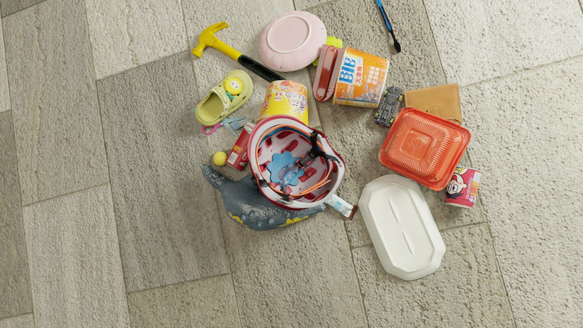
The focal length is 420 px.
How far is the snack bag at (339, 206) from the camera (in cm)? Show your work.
Endpoints: (330, 197), (354, 214)
True span ≈ 7.6 cm
Apparent span = √((354 − 330)² + (214 − 197)²) = 29 px
Distance = focal length × true span ÷ apparent span = 420 × 7.6 ÷ 29 = 110.1 cm
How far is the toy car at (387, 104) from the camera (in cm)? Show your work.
Endpoints: (396, 86), (381, 126)
True span ≈ 10.9 cm
Apparent span = √((396 − 381)² + (126 − 86)²) = 43 px
Distance = focal length × true span ÷ apparent span = 420 × 10.9 ÷ 43 = 106.5 cm
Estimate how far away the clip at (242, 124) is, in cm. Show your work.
Endpoints: (232, 126), (252, 120)
True span ≈ 5.6 cm
Apparent span = √((252 − 232)² + (126 − 120)²) = 21 px
Distance = focal length × true span ÷ apparent span = 420 × 5.6 ÷ 21 = 112.0 cm
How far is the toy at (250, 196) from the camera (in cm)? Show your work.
Endpoints: (203, 164), (322, 211)
True span ≈ 33.7 cm
Apparent span = √((322 − 203)² + (211 − 164)²) = 128 px
Distance = focal length × true span ÷ apparent span = 420 × 33.7 ÷ 128 = 110.6 cm
